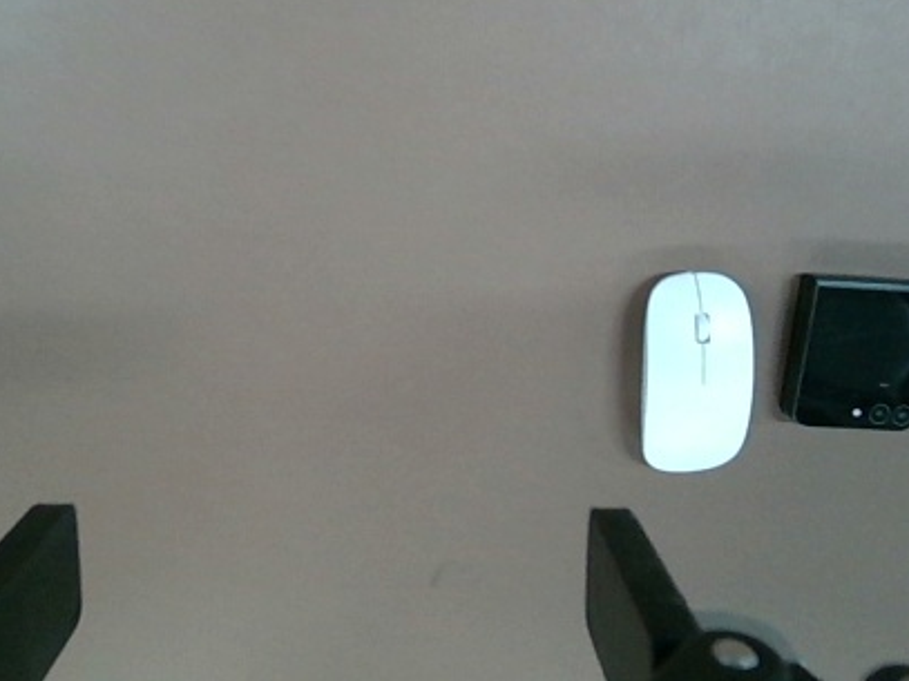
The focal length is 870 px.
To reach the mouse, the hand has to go right.
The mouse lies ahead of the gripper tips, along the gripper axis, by 0.283 metres.
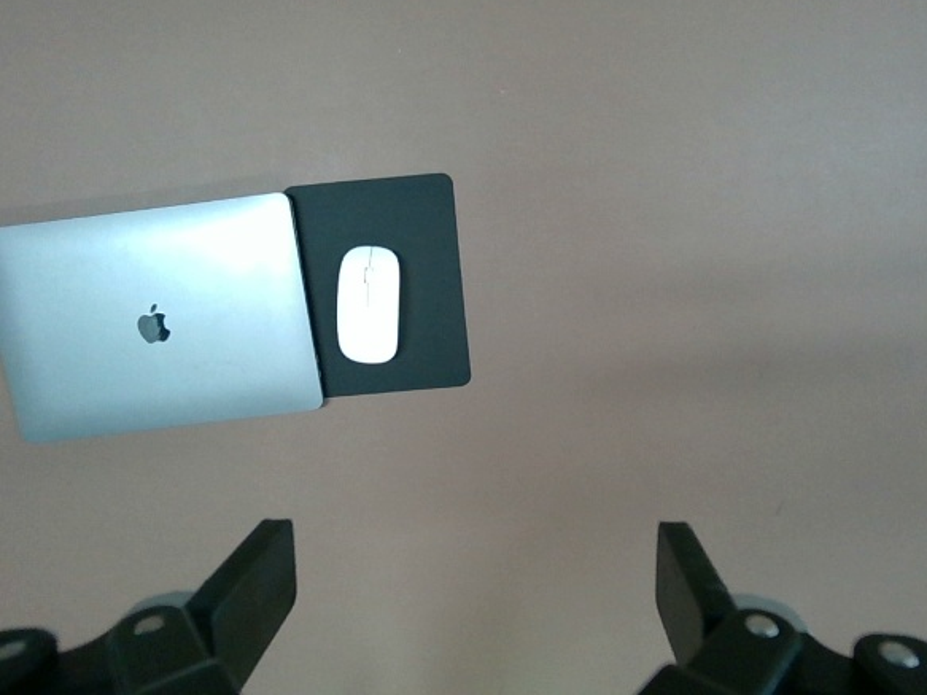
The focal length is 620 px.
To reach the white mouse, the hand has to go left.
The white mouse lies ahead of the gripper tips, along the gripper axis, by 0.423 metres.
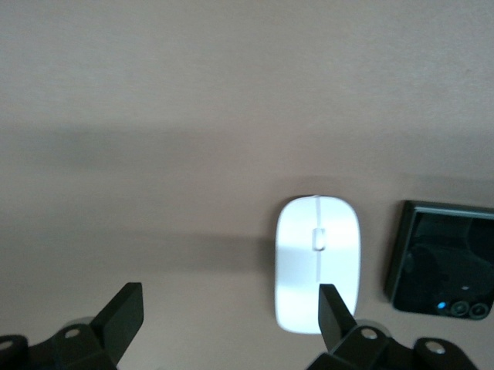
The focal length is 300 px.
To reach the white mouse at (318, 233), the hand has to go right.
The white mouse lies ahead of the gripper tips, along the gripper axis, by 0.038 metres.
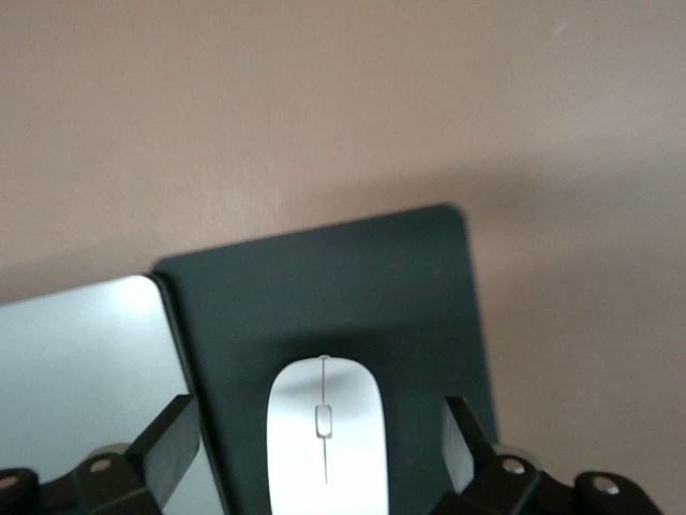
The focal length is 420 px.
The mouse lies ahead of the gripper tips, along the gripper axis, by 0.033 metres.
